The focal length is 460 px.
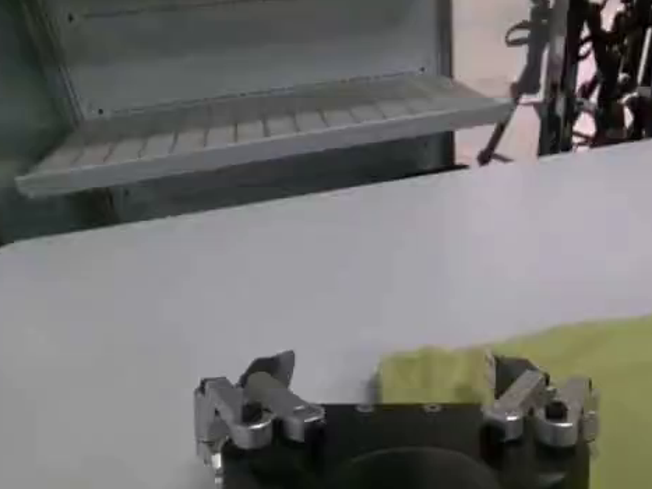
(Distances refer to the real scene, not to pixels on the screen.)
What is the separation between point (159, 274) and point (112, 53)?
2.934 ft

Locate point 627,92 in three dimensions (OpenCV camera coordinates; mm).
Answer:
(736, -370, 1066)

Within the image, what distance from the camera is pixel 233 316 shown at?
302mm

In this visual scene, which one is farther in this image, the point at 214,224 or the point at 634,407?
the point at 214,224

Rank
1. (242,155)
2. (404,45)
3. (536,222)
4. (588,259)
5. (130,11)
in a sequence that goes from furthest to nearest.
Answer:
(404,45)
(130,11)
(242,155)
(536,222)
(588,259)

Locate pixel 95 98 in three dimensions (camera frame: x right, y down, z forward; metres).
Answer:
(-0.521, -0.332, 1.088)

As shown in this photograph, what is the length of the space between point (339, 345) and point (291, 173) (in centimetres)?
98.0

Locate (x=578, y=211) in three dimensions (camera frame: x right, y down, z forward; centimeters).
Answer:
(21.0, -2.7, 36.7)

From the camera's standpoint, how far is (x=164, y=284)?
34.6cm

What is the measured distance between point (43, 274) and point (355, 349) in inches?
10.64

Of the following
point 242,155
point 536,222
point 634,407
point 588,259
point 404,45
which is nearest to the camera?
point 634,407

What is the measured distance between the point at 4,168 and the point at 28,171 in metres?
0.052

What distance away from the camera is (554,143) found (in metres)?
0.815

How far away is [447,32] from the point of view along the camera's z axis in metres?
1.149

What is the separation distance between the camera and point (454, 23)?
1.156m

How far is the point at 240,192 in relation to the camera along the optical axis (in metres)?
1.206

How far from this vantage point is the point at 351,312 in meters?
0.291

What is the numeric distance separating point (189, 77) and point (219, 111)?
13.3 centimetres

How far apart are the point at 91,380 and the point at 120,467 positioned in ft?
0.230

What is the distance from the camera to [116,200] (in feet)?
3.830

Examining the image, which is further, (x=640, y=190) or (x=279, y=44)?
(x=279, y=44)

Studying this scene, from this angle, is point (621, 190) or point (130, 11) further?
point (130, 11)

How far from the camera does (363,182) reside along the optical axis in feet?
4.124
